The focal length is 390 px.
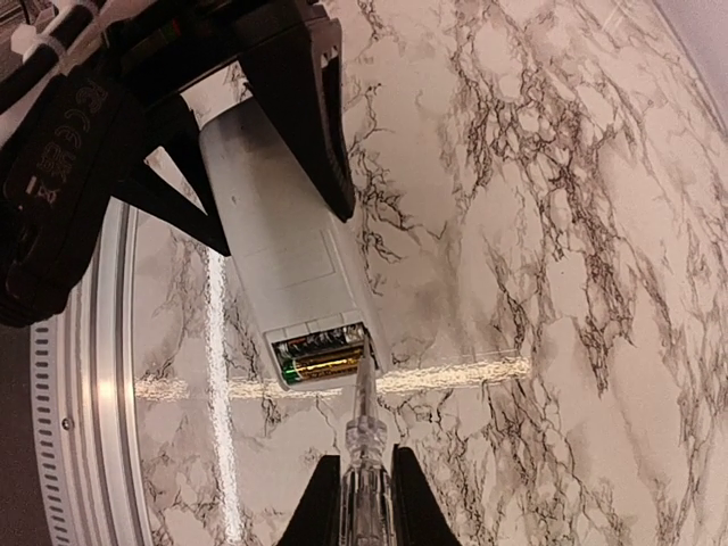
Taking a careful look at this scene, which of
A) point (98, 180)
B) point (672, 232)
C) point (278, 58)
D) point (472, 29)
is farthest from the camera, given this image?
point (472, 29)

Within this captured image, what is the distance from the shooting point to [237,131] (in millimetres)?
152

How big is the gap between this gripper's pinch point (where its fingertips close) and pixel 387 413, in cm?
18.8

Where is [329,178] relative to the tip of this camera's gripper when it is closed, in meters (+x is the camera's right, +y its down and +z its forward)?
(-0.011, -0.083, 0.040)

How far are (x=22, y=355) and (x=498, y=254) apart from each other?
0.447m

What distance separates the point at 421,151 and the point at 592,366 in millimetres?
232

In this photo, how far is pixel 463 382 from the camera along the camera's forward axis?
0.909 feet

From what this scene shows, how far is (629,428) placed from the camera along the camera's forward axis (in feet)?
0.866

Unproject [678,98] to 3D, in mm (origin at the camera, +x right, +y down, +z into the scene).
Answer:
(413, -220, 348)

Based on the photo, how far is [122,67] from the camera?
3.62 inches

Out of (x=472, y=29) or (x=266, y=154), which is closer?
(x=266, y=154)

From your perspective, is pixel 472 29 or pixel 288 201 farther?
pixel 472 29

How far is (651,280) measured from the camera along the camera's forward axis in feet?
0.964

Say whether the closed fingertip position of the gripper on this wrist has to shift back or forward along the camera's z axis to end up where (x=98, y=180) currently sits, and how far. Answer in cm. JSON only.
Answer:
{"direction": "back", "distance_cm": 3.2}

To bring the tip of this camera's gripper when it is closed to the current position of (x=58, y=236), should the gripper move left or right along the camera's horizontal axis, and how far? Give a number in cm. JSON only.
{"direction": "left", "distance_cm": 5.1}

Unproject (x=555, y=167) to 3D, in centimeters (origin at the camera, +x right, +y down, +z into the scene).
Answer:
(18.3, -9.4, 31.9)

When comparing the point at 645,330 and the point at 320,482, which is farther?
the point at 645,330

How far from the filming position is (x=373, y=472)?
8.7 cm

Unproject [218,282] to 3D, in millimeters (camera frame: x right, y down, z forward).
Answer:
(-107, 10, 295)

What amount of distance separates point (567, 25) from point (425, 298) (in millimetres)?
389

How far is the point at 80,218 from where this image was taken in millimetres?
57

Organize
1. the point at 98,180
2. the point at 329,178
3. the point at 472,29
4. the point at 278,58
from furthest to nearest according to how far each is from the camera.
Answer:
1. the point at 472,29
2. the point at 329,178
3. the point at 278,58
4. the point at 98,180

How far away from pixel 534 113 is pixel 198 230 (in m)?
0.327

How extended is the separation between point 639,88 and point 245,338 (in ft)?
1.658

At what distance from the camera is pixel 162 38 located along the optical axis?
89 millimetres

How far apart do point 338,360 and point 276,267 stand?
0.151ft

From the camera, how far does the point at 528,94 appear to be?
0.338 m
